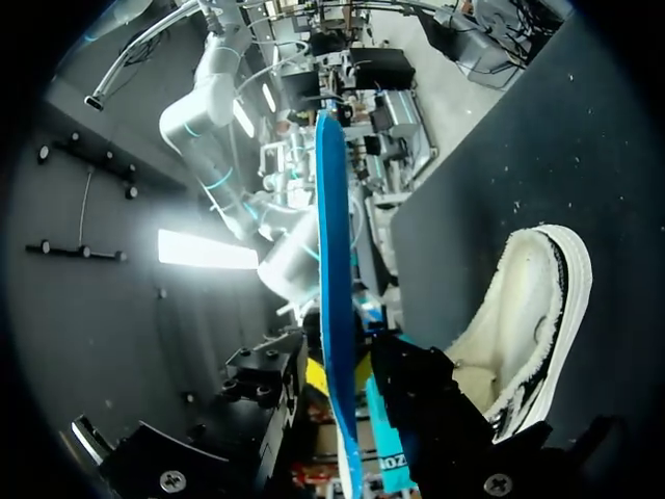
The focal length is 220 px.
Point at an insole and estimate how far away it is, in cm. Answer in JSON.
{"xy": [330, 261], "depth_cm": 7.3}
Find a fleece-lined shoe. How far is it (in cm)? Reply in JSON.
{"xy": [520, 313], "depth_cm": 13.9}
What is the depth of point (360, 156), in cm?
363.2
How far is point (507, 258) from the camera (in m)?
0.139
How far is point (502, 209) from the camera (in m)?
0.182
